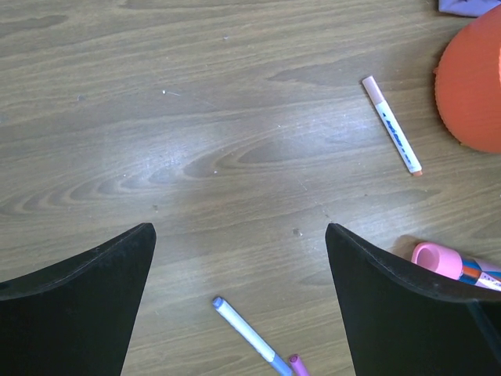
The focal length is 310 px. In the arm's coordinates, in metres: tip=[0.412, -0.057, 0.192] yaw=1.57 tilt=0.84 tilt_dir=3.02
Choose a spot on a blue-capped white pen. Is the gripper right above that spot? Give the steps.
Blue-capped white pen: at (246, 333)
Going straight down, the gripper lands at: (223, 203)
Error right in the picture ≈ 0.024 m
Error up in the picture ≈ -0.140 m
Picture right, in the arm's axes = (cos(yaw), sin(yaw)) = (cos(1.57), sin(1.57)) = (0.001, 1.000)
Picture up, in the arm's axes = (-sin(yaw), cos(yaw)) = (-1.000, 0.001)
Move = error right × picture right + error up × picture up = 0.024 × (0.001, 1.000) + (-0.140) × (-1.000, 0.001) = (0.140, 0.024) m
Goal = tip + move = (0.412, -0.057) + (0.140, 0.024) = (0.552, -0.033) m
Length of the move = √(0.140² + 0.024²) = 0.142 m
Lined up (within 0.02 m)? 0.142 ≥ 0.02, so no
